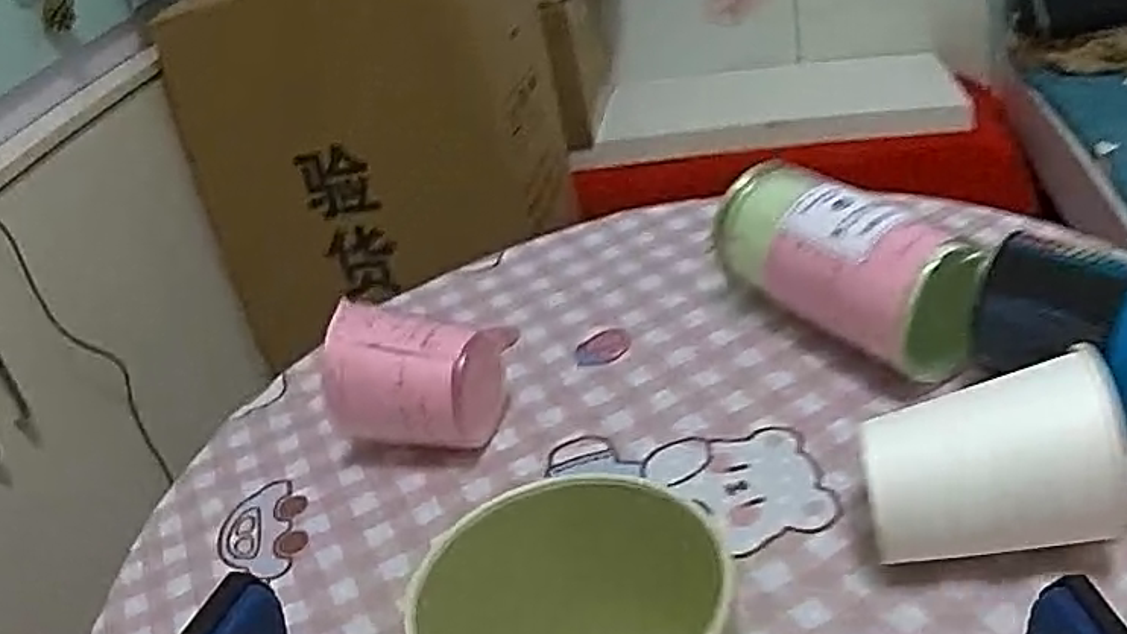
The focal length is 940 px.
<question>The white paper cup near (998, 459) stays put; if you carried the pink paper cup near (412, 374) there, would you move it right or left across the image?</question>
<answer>Right.</answer>
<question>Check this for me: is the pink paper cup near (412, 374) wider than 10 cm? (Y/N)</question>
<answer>N.</answer>
